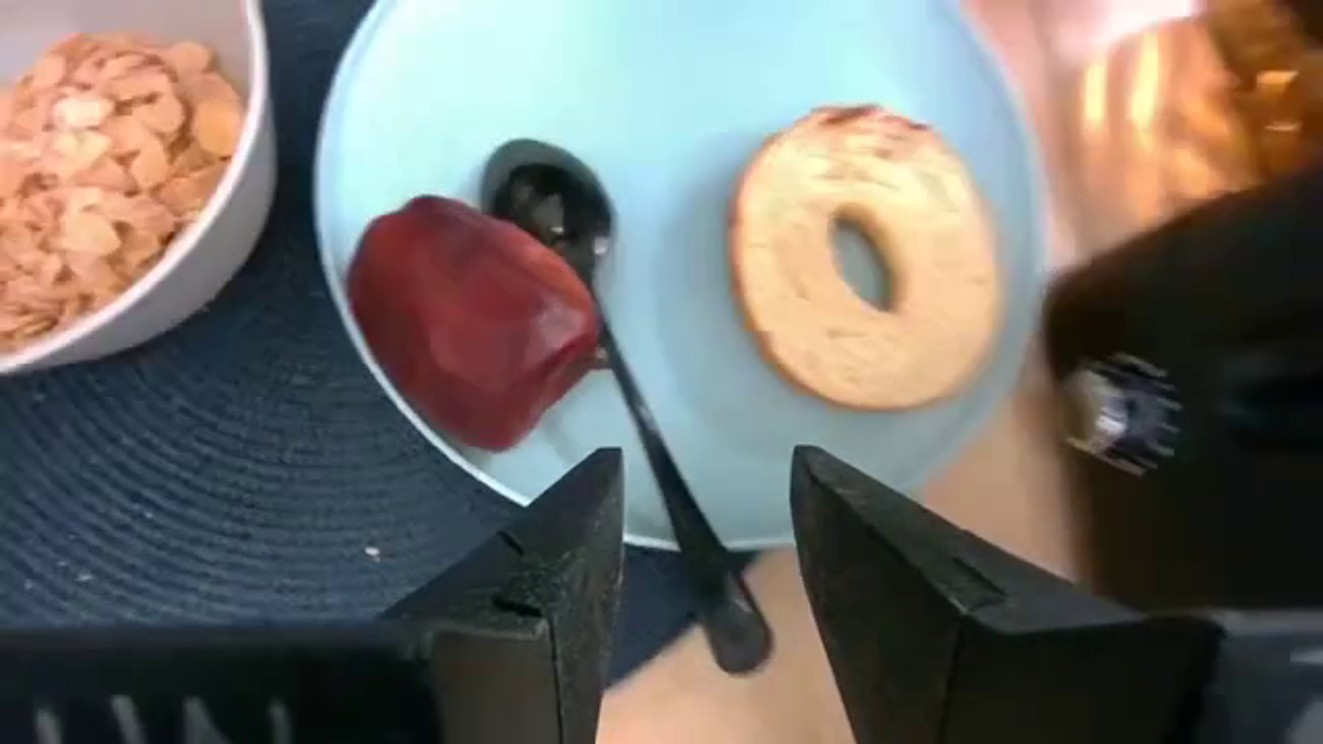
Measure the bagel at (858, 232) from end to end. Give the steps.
Actual span ≈ 10.9 cm
Opposite edges: (841, 107), (884, 408)
Span in the image = √((884 - 841)² + (408 - 107)²) = 304 px
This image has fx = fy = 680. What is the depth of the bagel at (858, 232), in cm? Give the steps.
Depth = focal length · actual span / span in the image = 680 · 10.9 / 304 = 24.4 cm
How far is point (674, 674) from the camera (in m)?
0.229
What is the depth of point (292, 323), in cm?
23.5
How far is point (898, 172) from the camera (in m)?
0.243
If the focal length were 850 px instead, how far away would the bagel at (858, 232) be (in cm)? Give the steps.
Depth = focal length · actual span / span in the image = 850 · 10.9 / 304 = 30.5 cm
